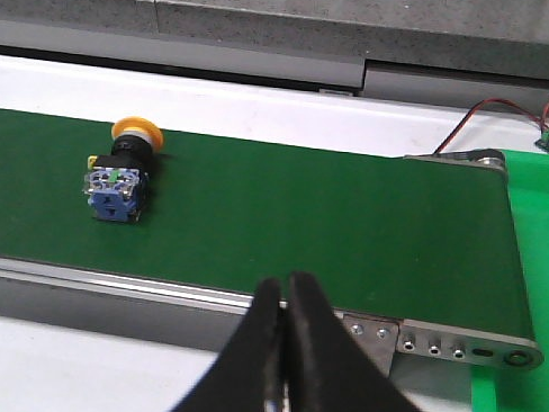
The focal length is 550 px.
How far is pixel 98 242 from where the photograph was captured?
0.370 m

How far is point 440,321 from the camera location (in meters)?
0.329

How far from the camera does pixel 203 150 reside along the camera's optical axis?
43.7 cm

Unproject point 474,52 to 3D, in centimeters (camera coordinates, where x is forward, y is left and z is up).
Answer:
(53.3, -19.5, 15.0)

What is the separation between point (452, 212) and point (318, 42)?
0.831 feet

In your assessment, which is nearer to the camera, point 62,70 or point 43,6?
point 43,6

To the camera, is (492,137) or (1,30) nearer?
(492,137)

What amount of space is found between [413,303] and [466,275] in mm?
43

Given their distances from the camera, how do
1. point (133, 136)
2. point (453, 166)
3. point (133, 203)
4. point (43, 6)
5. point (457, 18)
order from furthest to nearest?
point (43, 6) → point (457, 18) → point (453, 166) → point (133, 136) → point (133, 203)

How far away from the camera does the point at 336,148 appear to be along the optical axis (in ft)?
1.796

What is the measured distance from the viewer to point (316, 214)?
39.0 cm

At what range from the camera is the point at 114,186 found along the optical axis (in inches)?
14.27

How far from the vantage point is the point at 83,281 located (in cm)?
35.9

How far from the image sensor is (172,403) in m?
0.368

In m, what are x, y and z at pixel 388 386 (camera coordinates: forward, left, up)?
(0.075, -0.015, -0.024)

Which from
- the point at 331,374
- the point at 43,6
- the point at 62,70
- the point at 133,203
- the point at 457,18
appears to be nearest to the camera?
the point at 331,374

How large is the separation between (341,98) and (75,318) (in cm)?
36.0

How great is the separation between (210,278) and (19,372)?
14.7cm

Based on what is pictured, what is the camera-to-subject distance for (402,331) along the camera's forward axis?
0.331 metres

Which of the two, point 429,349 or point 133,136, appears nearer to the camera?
point 429,349

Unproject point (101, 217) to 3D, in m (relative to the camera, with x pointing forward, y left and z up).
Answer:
(0.379, 0.117, -0.008)

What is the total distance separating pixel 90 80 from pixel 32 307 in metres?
0.316

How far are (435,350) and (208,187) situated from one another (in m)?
0.190
